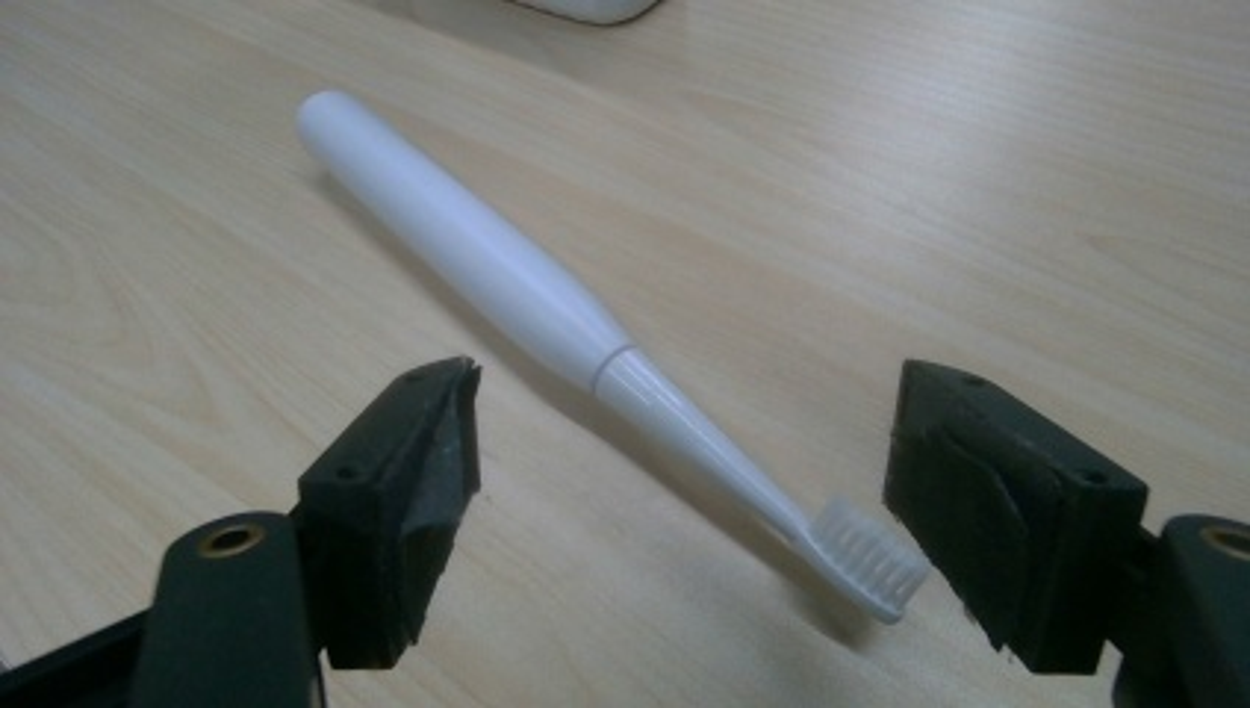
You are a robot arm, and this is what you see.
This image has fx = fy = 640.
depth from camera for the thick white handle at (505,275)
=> About 169 mm
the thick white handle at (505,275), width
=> About 22 mm
